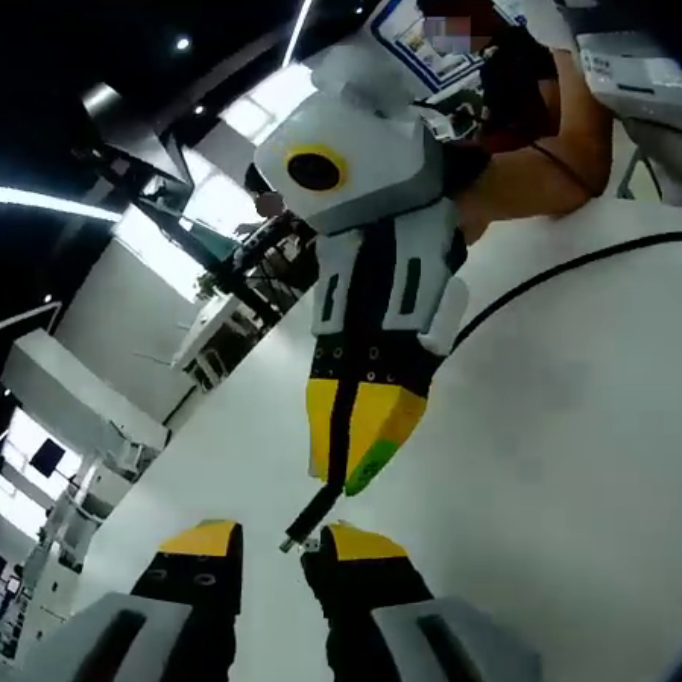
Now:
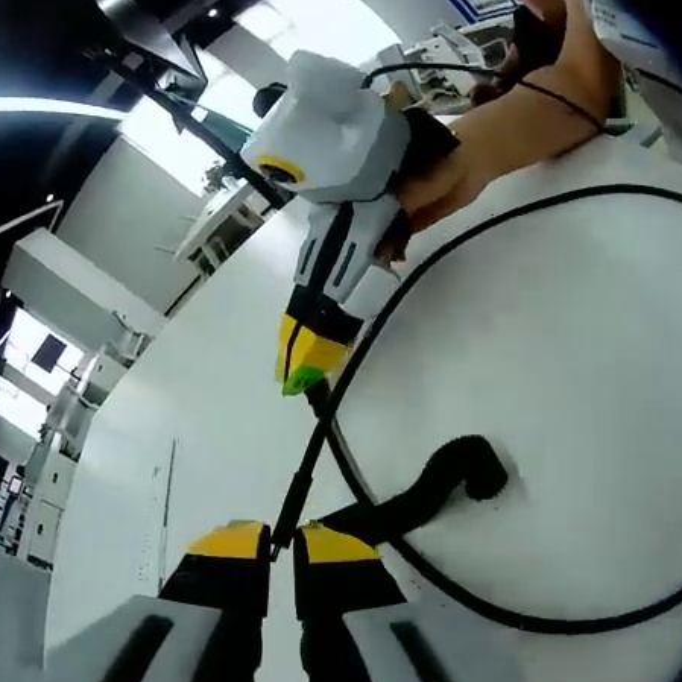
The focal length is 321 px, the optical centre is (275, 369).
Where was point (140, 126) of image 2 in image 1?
[133, 230]
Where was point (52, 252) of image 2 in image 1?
[50, 354]
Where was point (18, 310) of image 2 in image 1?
[17, 410]
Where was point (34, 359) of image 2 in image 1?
[32, 461]
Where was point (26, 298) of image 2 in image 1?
[24, 398]
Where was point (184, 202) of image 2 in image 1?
[178, 310]
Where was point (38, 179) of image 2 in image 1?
[36, 278]
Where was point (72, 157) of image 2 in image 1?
[68, 257]
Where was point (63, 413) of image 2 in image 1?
[61, 521]
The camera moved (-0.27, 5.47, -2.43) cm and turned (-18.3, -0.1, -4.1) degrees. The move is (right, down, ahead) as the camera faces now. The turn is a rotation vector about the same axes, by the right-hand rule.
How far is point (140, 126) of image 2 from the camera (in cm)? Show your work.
In image 1: (133, 230)
Lens distortion: too large to triangulate
Depth ≈ 322.0 cm
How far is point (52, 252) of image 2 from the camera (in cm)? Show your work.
In image 1: (50, 354)
Lens distortion: too large to triangulate
Depth ≈ 318.6 cm
